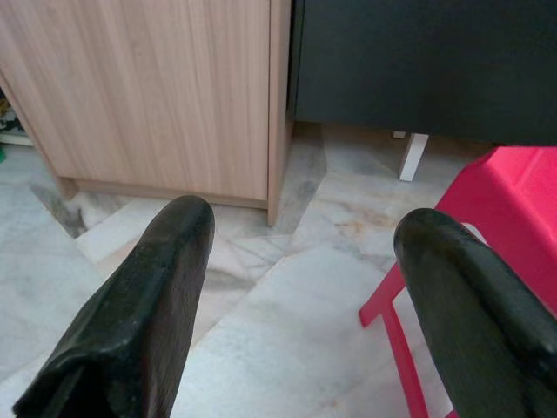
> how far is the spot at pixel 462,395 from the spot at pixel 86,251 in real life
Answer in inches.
approx. 36.9 inches
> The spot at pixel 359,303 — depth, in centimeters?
approx. 78.1 centimeters
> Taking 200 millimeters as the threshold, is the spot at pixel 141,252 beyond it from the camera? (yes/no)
no
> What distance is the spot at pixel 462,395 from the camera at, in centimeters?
approx. 7.4 centimeters
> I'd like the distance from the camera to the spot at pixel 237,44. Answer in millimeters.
approx. 617 millimeters
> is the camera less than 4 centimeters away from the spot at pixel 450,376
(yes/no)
no
